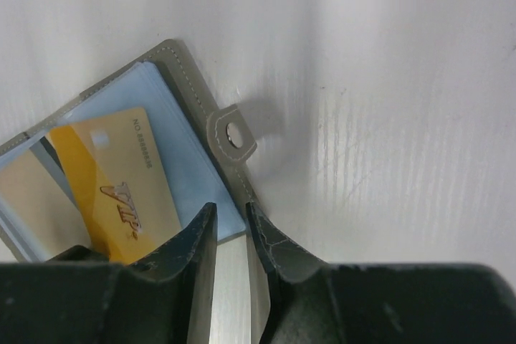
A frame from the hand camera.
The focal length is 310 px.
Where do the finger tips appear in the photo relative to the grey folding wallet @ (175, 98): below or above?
The finger tips appear below the grey folding wallet @ (175, 98) in the photo.

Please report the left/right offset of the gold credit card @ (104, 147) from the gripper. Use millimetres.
The left-right offset of the gold credit card @ (104, 147) with respect to the end effector is 65 millimetres left.

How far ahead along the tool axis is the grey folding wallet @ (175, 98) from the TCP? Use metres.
Projected onto the approach axis, the distance from the fingertips to the grey folding wallet @ (175, 98) comes to 0.043 metres.

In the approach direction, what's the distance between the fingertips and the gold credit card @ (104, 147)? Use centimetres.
The axial distance from the jaws to the gold credit card @ (104, 147) is 3.0 centimetres.

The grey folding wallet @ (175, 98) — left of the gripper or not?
Yes.

